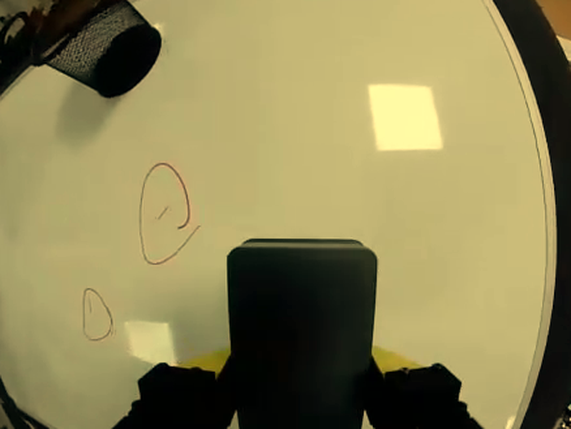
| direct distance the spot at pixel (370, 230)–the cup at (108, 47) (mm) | 272 |
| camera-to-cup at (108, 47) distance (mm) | 174 |
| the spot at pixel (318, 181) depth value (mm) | 187 |
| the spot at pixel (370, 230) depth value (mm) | 183 |
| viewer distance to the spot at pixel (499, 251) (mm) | 171 |
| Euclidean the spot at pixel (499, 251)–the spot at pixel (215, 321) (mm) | 235 |
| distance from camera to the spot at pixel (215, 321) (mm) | 193 |
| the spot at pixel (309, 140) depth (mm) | 188 |
